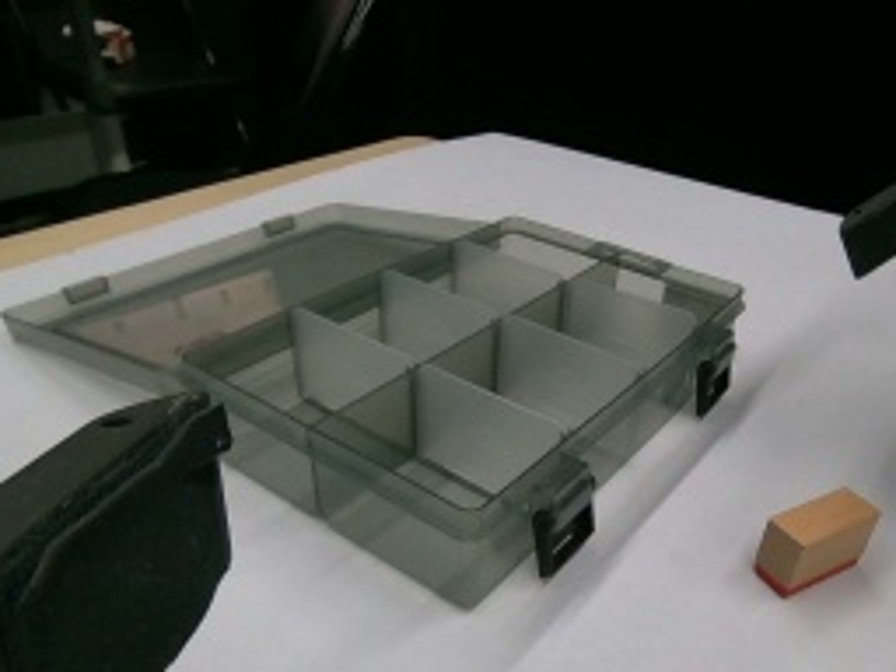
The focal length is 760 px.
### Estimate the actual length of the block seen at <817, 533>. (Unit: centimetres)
approximately 4.4 cm

